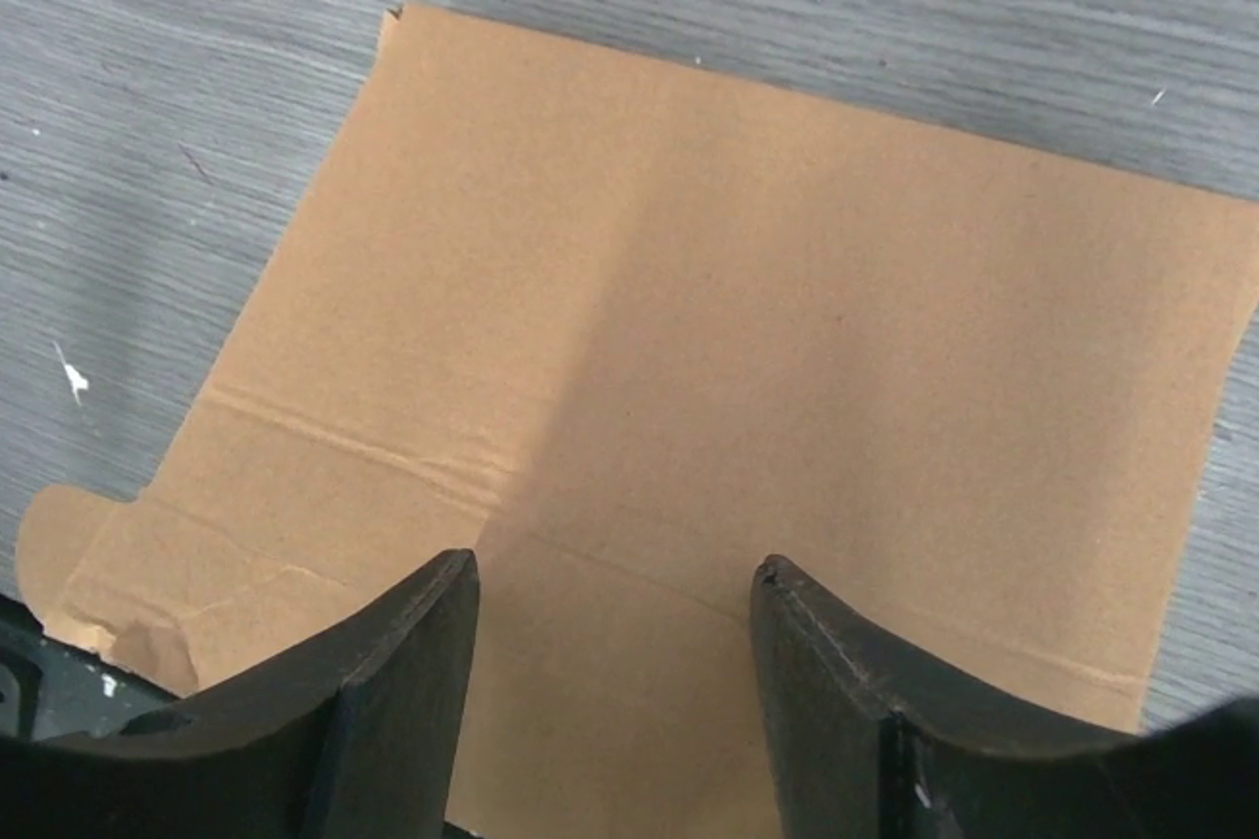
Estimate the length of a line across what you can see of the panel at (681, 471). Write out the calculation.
Real size ≈ 18.8 cm
Endpoints: (233, 331), (1162, 623)
Apparent size = √((1162 − 233)² + (623 − 331)²) = 974 px
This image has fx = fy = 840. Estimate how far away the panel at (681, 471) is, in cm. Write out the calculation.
Depth = focal length × real size ÷ apparent size = 840 × 18.8 ÷ 974 = 16.2 cm
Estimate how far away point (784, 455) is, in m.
0.155
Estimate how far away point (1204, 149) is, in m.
0.186
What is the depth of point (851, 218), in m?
0.167
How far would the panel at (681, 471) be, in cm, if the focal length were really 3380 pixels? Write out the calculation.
Depth = focal length × real size ÷ apparent size = 3380 × 18.8 ÷ 974 = 65.2 cm
